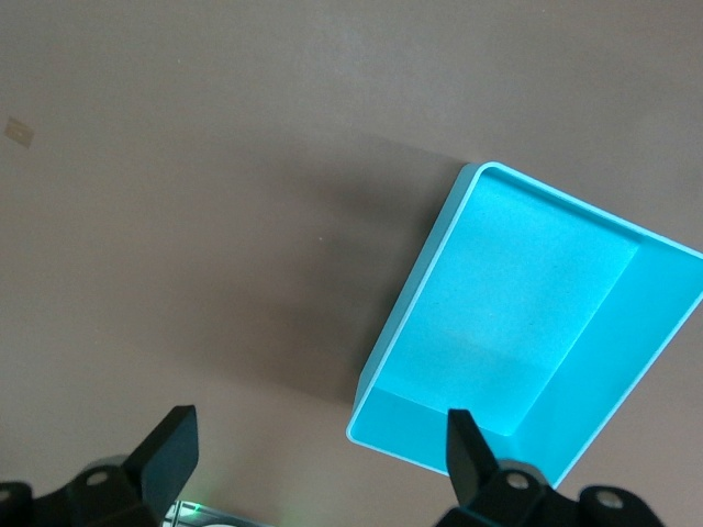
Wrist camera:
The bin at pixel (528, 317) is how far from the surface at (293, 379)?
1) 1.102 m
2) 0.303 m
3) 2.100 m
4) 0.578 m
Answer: 2) 0.303 m
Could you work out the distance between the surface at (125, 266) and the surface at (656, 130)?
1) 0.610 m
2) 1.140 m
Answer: 1) 0.610 m
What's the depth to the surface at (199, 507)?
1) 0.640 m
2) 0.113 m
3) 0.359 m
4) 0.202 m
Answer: 1) 0.640 m
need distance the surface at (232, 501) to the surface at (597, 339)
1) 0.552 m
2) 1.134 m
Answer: 1) 0.552 m
